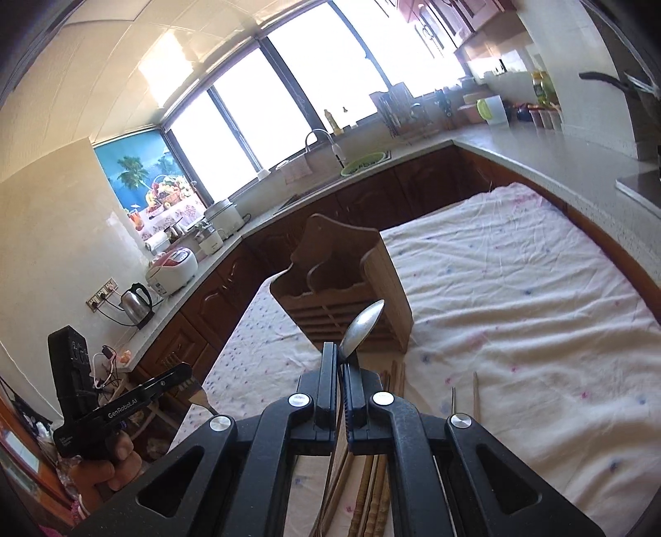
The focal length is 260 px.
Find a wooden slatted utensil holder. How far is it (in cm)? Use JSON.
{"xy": [341, 269], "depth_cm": 32.1}
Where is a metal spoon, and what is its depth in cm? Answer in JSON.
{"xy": [363, 323], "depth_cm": 10.8}
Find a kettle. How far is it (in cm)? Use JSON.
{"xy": [139, 308], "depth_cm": 112.7}
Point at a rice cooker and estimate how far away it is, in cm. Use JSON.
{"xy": [170, 271], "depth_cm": 117.3}
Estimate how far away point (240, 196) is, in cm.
206.6
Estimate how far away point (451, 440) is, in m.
0.06
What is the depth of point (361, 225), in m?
1.43
